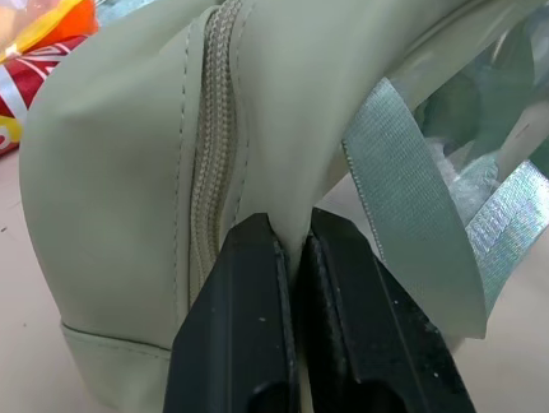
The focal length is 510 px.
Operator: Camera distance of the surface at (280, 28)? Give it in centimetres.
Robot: 9.9 centimetres
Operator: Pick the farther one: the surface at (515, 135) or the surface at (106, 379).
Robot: the surface at (515, 135)
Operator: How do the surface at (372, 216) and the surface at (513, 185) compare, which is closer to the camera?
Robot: the surface at (372, 216)
